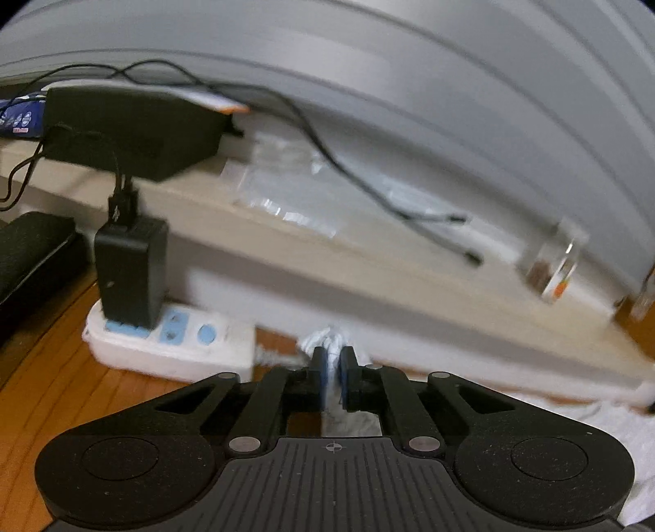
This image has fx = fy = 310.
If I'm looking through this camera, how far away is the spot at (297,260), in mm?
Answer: The spot at (297,260) sits about 189 millimetres away.
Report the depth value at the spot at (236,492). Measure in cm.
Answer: I'd say 4.2 centimetres.
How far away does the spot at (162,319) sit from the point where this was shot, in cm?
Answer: 19.0 centimetres from the camera.
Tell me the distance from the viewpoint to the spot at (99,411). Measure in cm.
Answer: Approximately 13.8 centimetres.
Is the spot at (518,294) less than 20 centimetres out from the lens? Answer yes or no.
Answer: No.
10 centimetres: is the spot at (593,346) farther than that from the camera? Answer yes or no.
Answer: Yes.
